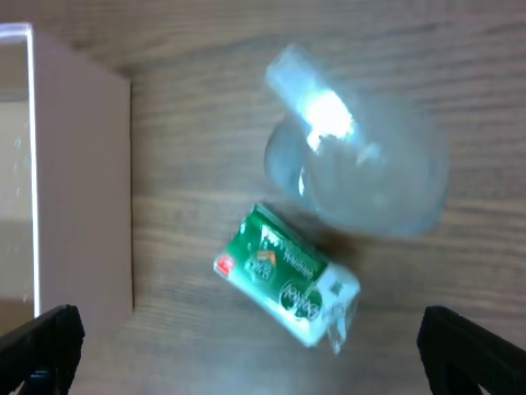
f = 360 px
Tell me the sideways offset of the green-and-white Dettol packet at (x=306, y=289) relative to the end effector. I need it in mm.
Answer: 38 mm right
Along the approach axis, how far is the green-and-white Dettol packet at (x=306, y=289) ahead of the jaws (mm)?
Answer: 112 mm
